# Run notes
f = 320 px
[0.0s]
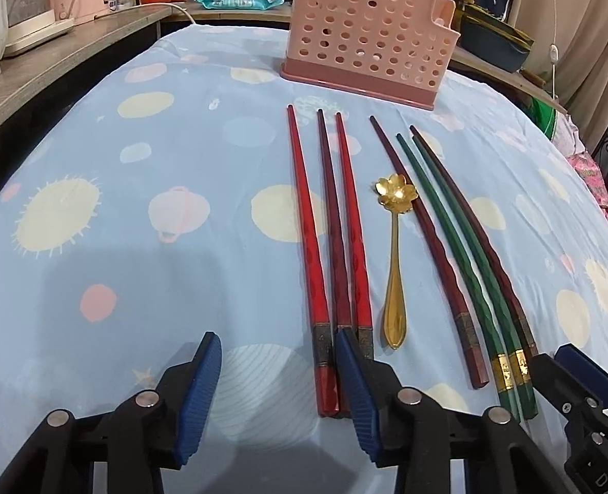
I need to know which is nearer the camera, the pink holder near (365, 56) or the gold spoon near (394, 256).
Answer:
the gold spoon
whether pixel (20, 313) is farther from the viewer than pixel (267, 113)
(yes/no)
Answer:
no
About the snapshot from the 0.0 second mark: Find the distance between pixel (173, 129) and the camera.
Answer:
214mm
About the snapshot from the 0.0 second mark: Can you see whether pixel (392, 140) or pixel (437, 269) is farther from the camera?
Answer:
pixel (392, 140)
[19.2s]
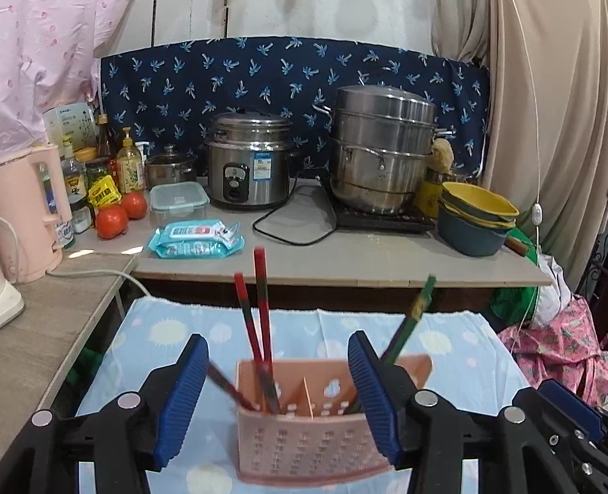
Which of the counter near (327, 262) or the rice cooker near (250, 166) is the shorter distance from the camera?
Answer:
the counter
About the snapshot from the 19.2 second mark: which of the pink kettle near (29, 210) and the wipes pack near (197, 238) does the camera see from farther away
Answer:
the wipes pack
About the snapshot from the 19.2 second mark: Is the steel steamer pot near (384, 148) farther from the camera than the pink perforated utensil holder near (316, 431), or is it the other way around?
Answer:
the steel steamer pot
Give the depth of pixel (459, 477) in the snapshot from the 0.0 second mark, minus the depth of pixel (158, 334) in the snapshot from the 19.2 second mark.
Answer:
-345mm
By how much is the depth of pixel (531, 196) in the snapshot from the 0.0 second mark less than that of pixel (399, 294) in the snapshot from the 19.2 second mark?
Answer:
426mm
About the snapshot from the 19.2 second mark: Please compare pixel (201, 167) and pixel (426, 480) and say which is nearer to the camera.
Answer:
pixel (426, 480)
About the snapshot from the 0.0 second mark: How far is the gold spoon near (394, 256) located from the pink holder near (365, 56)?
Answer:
234mm
